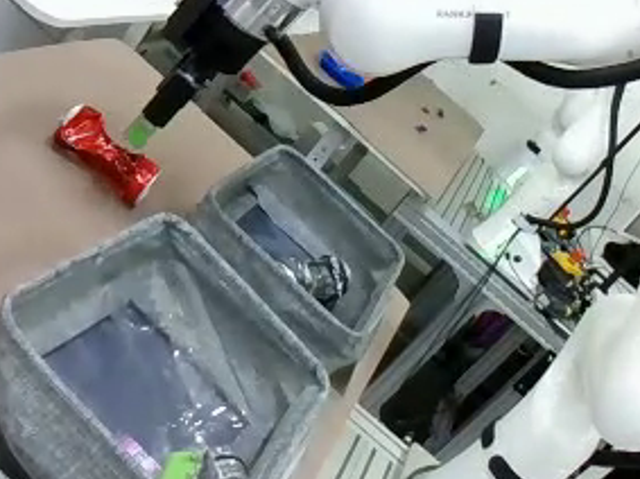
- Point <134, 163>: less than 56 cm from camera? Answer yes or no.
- No.
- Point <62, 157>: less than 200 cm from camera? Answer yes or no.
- Yes.
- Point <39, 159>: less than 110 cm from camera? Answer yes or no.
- Yes.
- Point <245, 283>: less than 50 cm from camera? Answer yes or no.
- No.
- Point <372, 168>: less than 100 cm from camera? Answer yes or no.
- No.
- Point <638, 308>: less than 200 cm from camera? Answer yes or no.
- Yes.
